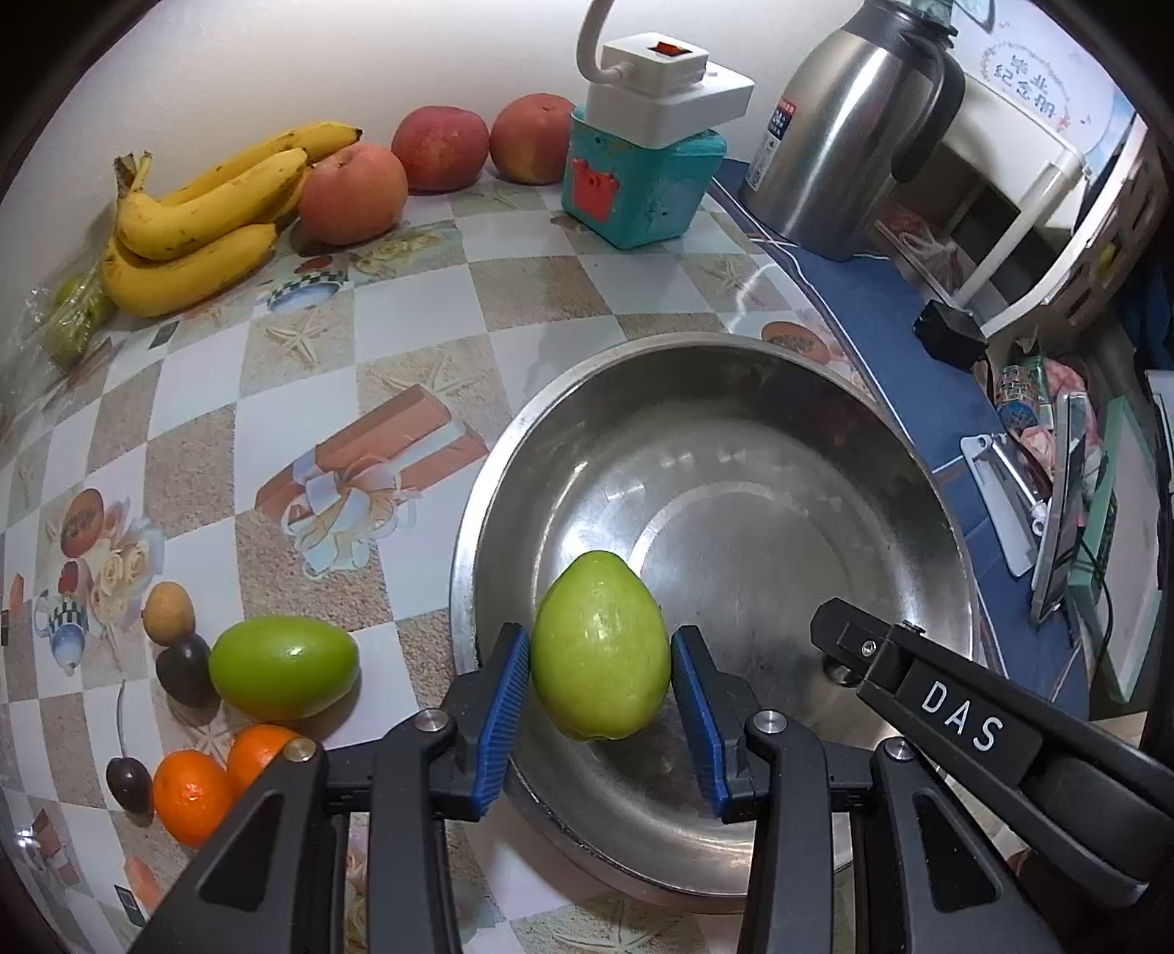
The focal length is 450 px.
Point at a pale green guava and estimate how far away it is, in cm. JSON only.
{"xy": [599, 646], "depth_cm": 10.5}
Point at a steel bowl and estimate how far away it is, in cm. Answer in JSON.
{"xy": [918, 470], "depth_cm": 18.7}
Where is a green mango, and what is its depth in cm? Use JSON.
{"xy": [284, 667], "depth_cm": 11.1}
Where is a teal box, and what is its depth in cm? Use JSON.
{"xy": [637, 183], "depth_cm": 20.6}
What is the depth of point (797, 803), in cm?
5.2
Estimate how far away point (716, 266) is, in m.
0.267
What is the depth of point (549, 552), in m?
0.169
